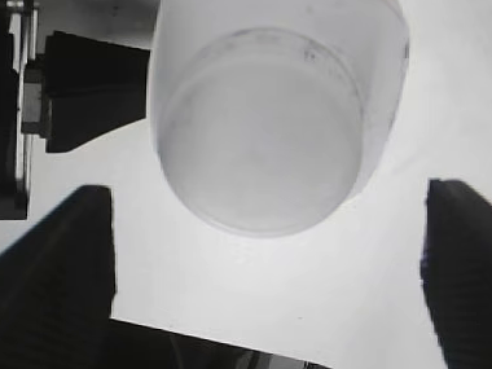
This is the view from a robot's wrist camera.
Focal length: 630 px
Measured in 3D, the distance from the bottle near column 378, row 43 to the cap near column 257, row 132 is 1.4 in.
